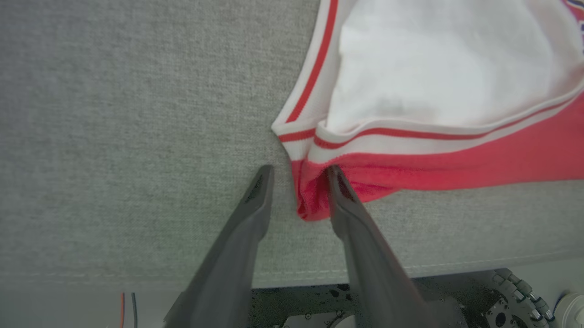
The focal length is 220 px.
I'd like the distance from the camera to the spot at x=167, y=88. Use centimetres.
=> Roughly 8.8 centimeters from the viewpoint.
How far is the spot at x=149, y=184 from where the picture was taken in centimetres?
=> 9.1 centimeters or so.
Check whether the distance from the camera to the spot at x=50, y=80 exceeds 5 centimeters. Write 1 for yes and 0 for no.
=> 1
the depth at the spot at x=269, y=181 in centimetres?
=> Approximately 9.0 centimeters.
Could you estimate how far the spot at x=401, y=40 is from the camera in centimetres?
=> Somewhere near 9.9 centimeters.
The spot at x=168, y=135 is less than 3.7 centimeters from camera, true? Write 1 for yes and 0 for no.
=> 0
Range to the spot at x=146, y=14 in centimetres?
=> Looks like 8.5 centimeters.
